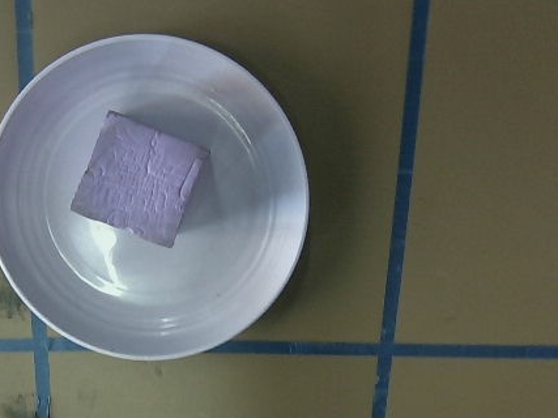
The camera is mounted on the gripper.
Do you know how wide the purple block at pixel 137,182 is? -> The purple block at pixel 137,182: about 58 millimetres.
